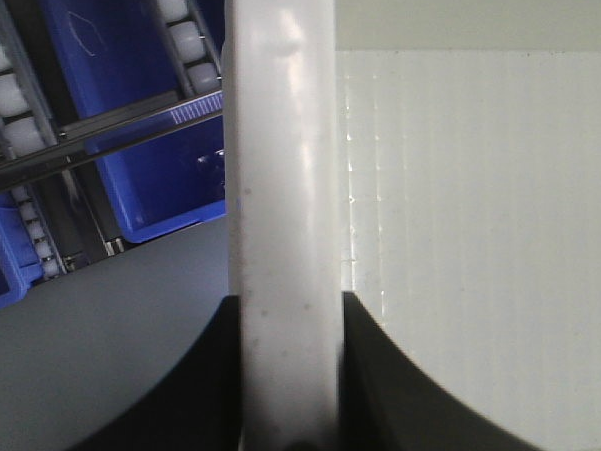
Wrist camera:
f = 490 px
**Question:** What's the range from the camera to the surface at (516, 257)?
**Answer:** 30.8cm

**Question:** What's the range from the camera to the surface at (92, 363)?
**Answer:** 108.8cm

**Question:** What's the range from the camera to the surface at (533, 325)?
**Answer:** 31.8cm

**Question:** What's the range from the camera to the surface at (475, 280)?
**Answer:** 30.7cm

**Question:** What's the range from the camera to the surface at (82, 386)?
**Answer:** 108.7cm

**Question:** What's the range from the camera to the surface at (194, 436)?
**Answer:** 6.6cm

